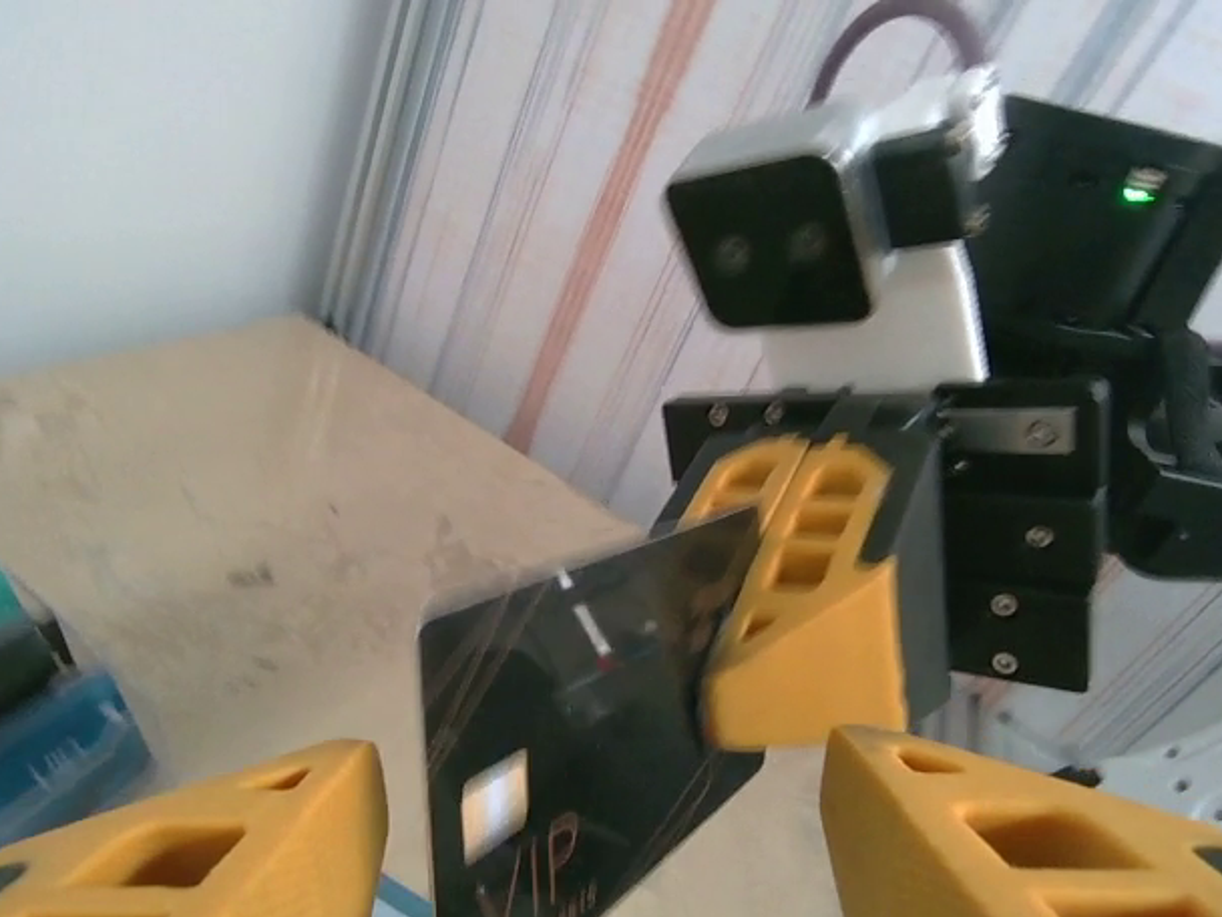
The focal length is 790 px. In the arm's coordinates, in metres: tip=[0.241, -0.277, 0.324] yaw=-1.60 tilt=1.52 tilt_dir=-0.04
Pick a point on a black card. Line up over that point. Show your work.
Black card: pixel (567, 765)
Going straight down, the gripper lands at: (546, 850)
Offset right in the image: about 0.001 m
Offset up in the image: about 0.009 m
Image right, in the arm's axes = (cos(yaw), sin(yaw)) = (cos(-1.60), sin(-1.60)) = (-0.029, -1.000)
Image up, in the arm's axes = (-sin(yaw), cos(yaw)) = (1.000, -0.029)
Move = offset right * image right + offset up * image up = 0.001 * (-0.029, -1.000) + 0.009 * (1.000, -0.029) = (0.009, -0.001) m
Target = tip + move = (0.241, -0.277) + (0.009, -0.001) = (0.250, -0.278) m
Distance to move = sqrt(0.009^2 + (-0.001)^2) = 0.009 m
Already lined up (within 0.02 m)? 0.009 < 0.02, so yes
